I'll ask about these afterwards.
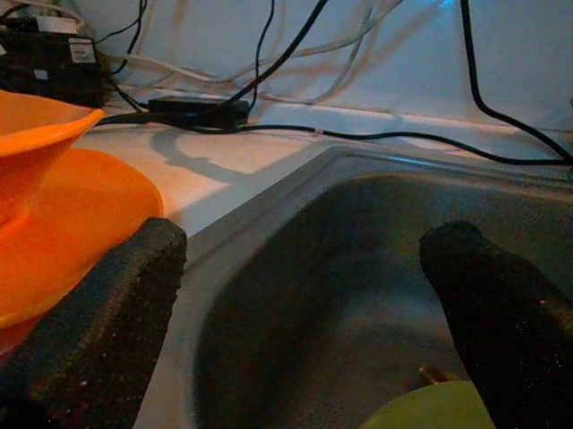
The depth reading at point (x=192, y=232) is 209 mm.
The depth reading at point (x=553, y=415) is 60 mm.
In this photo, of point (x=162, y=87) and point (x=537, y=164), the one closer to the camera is point (x=537, y=164).
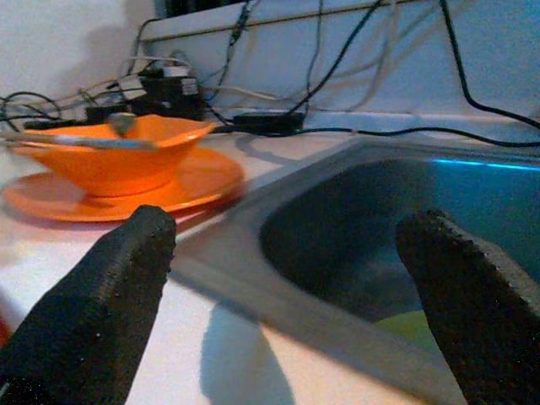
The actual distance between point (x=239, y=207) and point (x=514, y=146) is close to 381 mm.
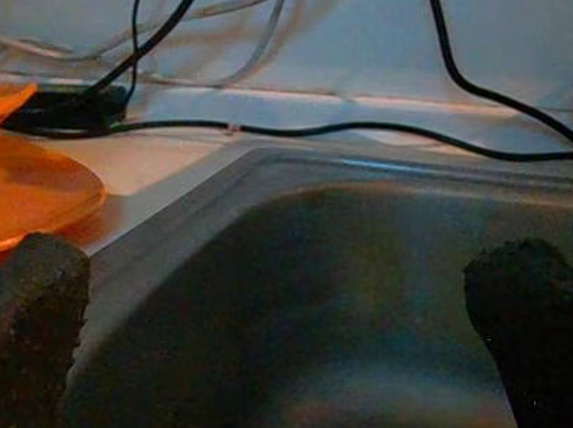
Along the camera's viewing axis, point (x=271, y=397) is 371 mm out.
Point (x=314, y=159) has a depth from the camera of 412 mm.
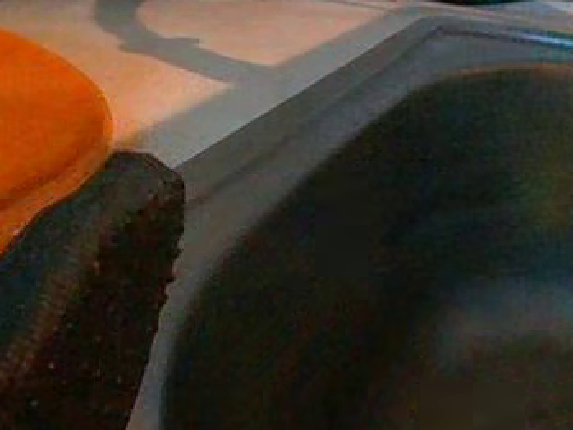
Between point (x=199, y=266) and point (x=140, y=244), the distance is 94 mm.
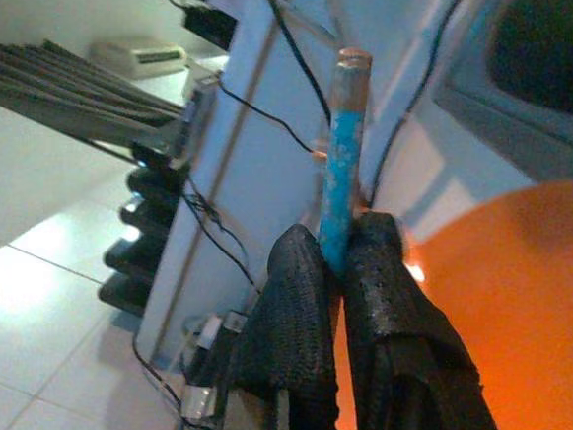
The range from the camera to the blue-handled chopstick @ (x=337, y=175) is 86 mm.
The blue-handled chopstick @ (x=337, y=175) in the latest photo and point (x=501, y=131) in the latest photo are 207 mm apart.
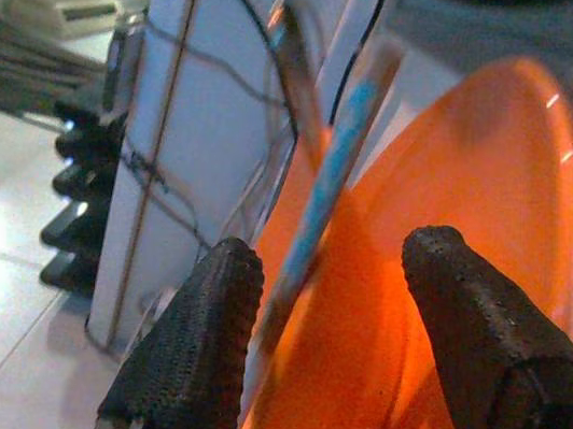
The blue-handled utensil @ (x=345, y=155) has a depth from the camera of 103 mm.
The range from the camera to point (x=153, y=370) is 64 mm.
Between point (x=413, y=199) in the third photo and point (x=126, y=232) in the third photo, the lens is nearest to point (x=126, y=232) in the third photo.
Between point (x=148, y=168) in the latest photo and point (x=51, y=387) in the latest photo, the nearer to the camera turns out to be point (x=148, y=168) in the latest photo.
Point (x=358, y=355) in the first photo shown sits 346 mm from the camera.
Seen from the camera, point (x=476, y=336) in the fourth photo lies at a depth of 377 mm.
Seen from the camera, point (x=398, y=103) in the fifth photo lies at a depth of 482 mm.
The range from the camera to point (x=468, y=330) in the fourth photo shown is 377 mm.
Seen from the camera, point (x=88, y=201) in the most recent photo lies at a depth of 674 mm.
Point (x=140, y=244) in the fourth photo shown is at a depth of 84 mm.
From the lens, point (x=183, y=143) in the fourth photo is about 241 mm away.
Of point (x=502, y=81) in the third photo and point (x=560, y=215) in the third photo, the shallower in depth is point (x=560, y=215) in the third photo.
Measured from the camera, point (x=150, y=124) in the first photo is 477 mm away.
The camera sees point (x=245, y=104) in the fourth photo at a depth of 276 mm.
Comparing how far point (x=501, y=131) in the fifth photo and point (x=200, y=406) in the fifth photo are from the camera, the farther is point (x=200, y=406) in the fifth photo.
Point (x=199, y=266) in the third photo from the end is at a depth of 177 mm.
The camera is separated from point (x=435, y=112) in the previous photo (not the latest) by 389 mm.
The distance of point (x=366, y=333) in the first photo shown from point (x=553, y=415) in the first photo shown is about 321 mm.
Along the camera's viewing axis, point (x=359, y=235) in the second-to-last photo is 92 mm out.
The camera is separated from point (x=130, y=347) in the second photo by 70 mm.
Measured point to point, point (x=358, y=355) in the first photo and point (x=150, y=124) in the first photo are 380 mm apart.
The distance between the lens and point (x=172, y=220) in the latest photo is 603 mm.
